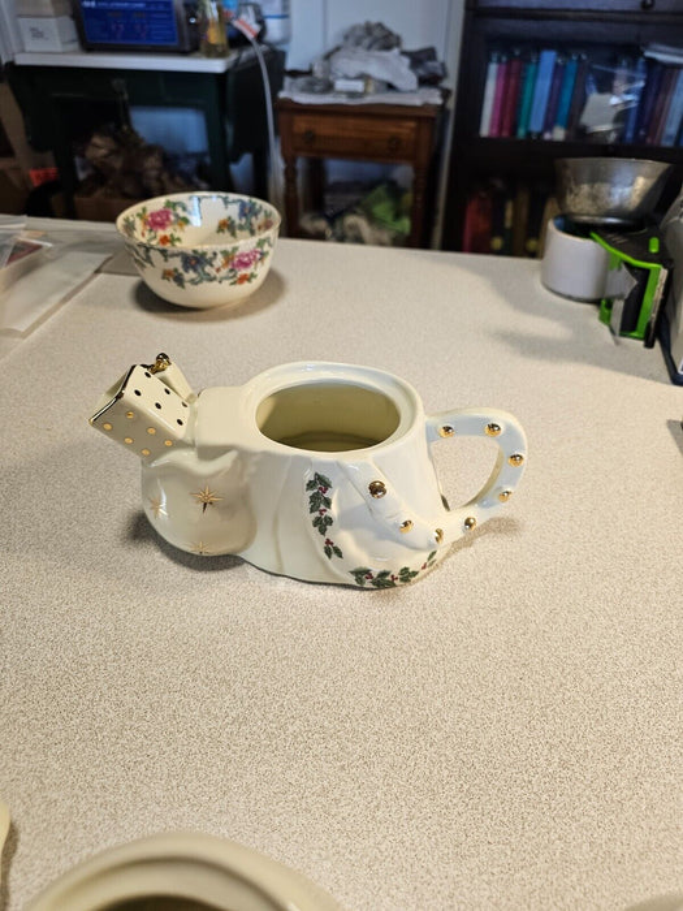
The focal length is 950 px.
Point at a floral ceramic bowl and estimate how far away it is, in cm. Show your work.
Position in the image: (200, 245)
Edge pixels: (125, 242), (272, 249)
Apparent span = √((272 - 125)² + (249 - 242)²) = 147 px
True span ≈ 11.8 cm
Distance from the camera = focal length × true span / apparent span = 950 × 11.8 / 147 = 76.3 cm
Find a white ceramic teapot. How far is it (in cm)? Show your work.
Position in the image: (305, 467)
Edge pixels: (90, 421), (508, 499)
Apparent span = √((508 - 90)² + (499 - 421)²) = 425 px
True span ≈ 25.7 cm
Distance from the camera = focal length × true span / apparent span = 950 × 25.7 / 425 = 57.4 cm
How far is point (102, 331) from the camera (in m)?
0.76
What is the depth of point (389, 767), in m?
0.54
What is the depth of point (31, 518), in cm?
61.8
